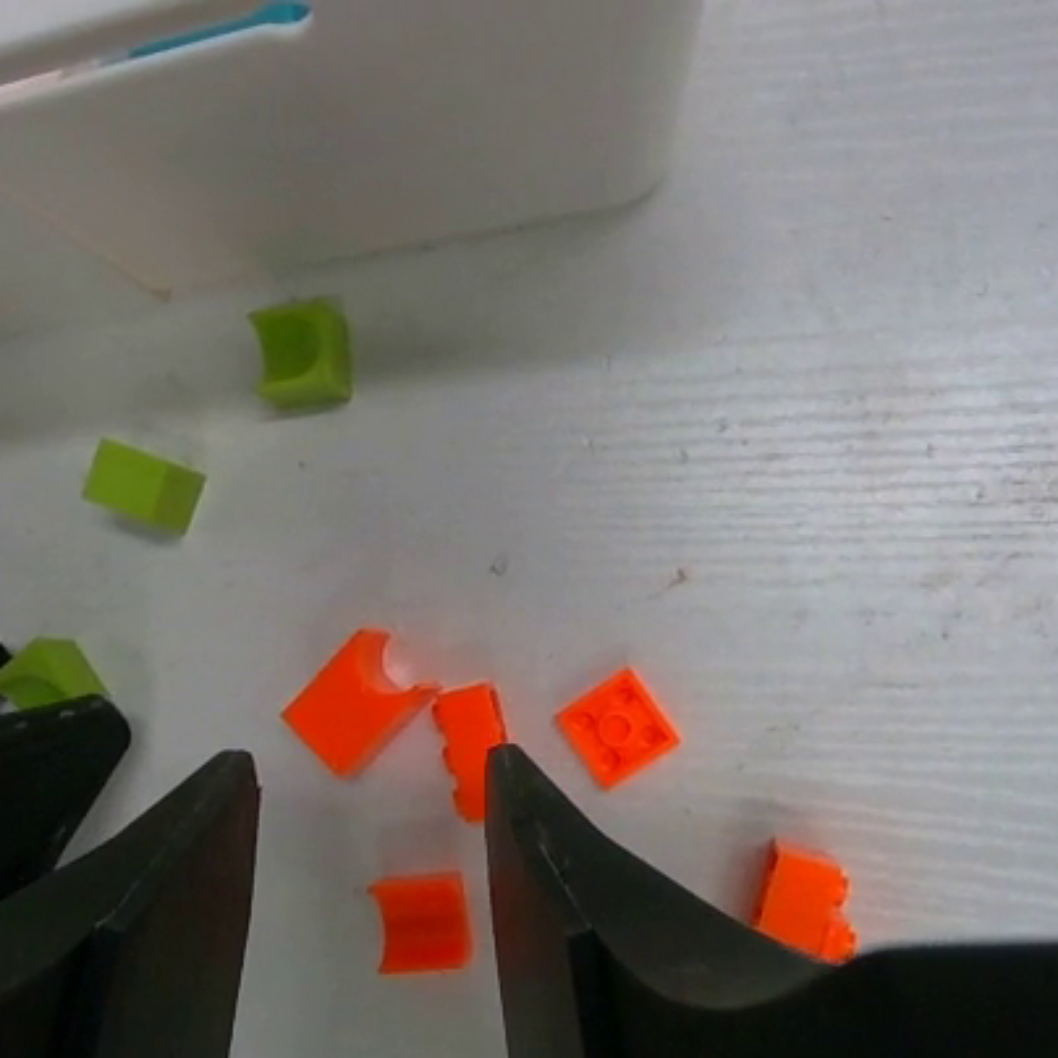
To pick up the lime-green brick at (142, 485), how wide is it across?
12 mm
With the gripper opened to 32 mm, will the small orange-red plastic brick at (619, 731) fit between the fingers? True or false?
true
I'm about to grab the green lego at (305, 339). How wide is it?
16 mm
Quick check: how far is the lime-green brick at (142, 485) from the green lego at (305, 339)?
41 mm
I need the length of the lime-green brick at (142, 485).
20 mm
